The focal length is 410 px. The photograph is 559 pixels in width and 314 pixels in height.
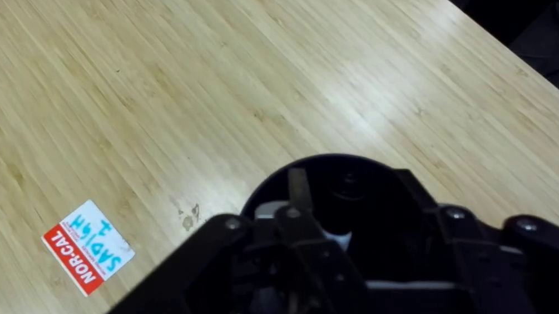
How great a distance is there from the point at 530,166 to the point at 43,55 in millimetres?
383

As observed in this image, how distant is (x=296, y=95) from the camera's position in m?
0.317

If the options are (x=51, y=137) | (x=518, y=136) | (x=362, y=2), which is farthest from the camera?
(x=362, y=2)

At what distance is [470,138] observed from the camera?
0.314 meters

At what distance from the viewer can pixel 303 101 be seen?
0.315m

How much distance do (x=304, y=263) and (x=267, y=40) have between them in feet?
0.880

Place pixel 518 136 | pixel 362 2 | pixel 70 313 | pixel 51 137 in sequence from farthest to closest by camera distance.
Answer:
pixel 362 2, pixel 518 136, pixel 51 137, pixel 70 313

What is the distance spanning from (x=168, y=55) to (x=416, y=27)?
210 mm

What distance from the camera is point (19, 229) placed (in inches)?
10.55

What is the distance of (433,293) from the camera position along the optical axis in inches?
3.75

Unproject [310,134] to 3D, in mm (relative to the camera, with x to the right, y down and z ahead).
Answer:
(23, -17, 306)

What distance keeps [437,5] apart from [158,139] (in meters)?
0.265

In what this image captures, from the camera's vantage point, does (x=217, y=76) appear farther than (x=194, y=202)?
Yes

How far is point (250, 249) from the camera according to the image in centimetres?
11.6

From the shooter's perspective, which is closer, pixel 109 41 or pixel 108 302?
pixel 108 302

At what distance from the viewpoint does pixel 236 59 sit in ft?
1.066

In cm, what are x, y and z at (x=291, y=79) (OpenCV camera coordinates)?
(1.0, -6.1, 32.2)

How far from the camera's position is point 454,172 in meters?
0.303

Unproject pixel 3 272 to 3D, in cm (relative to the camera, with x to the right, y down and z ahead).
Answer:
(-17.3, 7.2, 25.8)

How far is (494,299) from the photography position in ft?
0.270

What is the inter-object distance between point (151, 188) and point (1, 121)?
122 mm

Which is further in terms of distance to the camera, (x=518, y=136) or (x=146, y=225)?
(x=518, y=136)

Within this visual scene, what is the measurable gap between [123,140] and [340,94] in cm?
16.7
